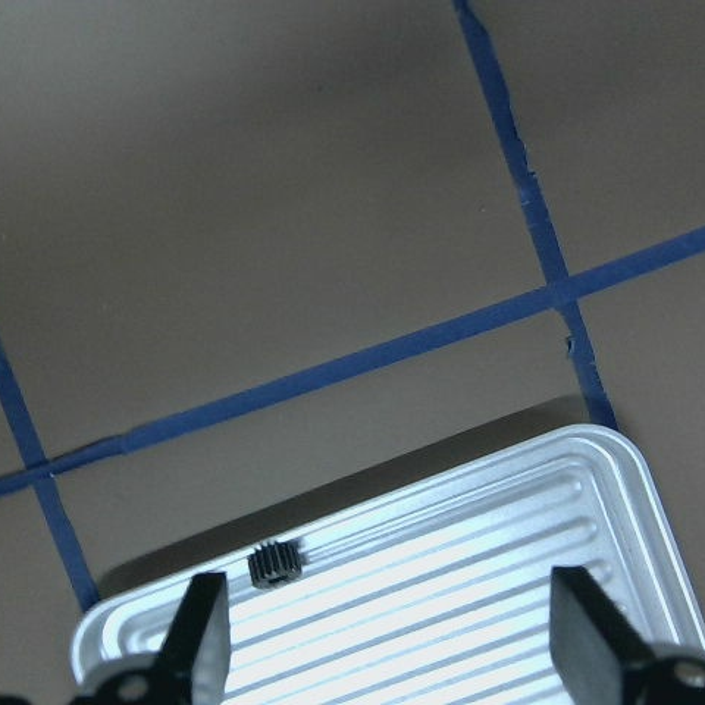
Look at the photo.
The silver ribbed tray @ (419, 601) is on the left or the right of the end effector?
right

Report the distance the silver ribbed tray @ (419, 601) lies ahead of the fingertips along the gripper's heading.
131 millimetres

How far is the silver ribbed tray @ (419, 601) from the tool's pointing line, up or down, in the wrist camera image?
down by 66 millimetres

